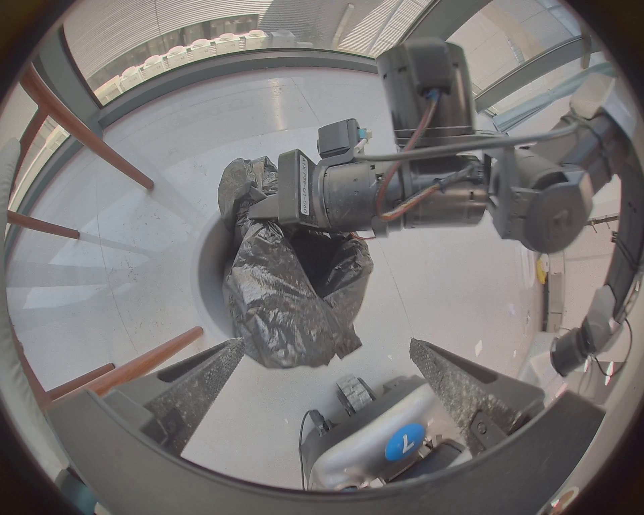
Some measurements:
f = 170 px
**Question:** Report the depth value at point [439, 313]. A rough figure will do.
**Answer:** 605mm

**Question:** which of point [306, 393] and point [389, 148] does the camera see from farther away
**Answer:** Point [389, 148]

**Question:** What depth would a depth sensor at the camera report for point [352, 386]? A rough figure will do.
**Answer:** 387mm

**Question:** Estimate the true distance between point [474, 251] and point [439, 313]. A rough figure will do.
**Answer:** 420mm

**Question:** How far away does point [383, 263] sit from the point where this was shot? A rough figure will do.
**Answer:** 541mm

**Question:** Less than 1700mm between the lens and point [474, 251]?
**Answer:** Yes

**Question:** Along the viewing direction, how far away is point [307, 150]? A rough figure will do.
**Answer:** 486mm

**Question:** Estimate, in the real 3D scene, the distance from point [306, 393] to point [352, 386]. A rough figure will do.
**Answer:** 145mm

